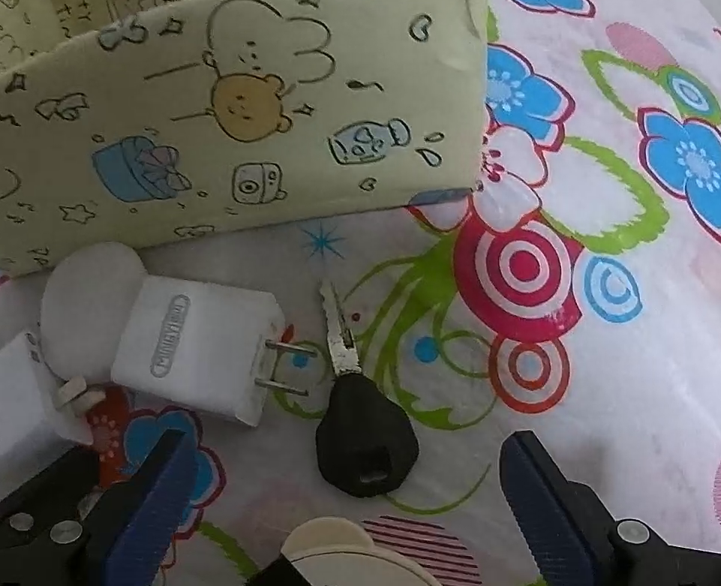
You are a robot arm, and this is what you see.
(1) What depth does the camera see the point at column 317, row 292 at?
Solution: 0.164m
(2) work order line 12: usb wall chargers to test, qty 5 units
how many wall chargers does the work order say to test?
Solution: 5 units
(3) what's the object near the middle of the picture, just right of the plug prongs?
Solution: it's a key with a black head.
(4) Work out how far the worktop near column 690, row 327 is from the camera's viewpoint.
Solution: 0.152m
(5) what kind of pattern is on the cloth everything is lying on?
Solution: it has colourful flowers, circles and green swirls on a white background.
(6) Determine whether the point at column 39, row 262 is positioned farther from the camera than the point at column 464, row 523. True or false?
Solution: true
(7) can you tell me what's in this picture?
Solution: a key with a black head, white plug adapters and a pale box covered in doodles sit on a brightly printed cloth, with dark gripper fingers at the bottom edge.
